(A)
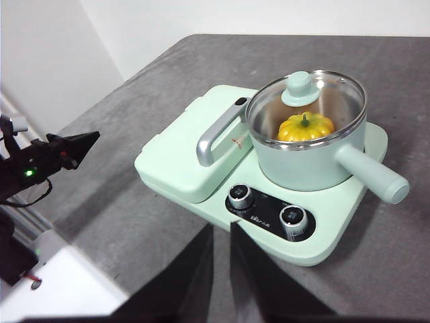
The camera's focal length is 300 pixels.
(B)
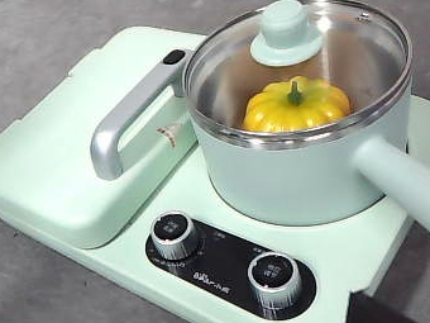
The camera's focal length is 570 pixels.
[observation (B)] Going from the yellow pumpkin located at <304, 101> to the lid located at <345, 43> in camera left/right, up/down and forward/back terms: 3 centimetres right, 4 centimetres up and 0 centimetres back.
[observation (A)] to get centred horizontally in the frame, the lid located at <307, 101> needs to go left.
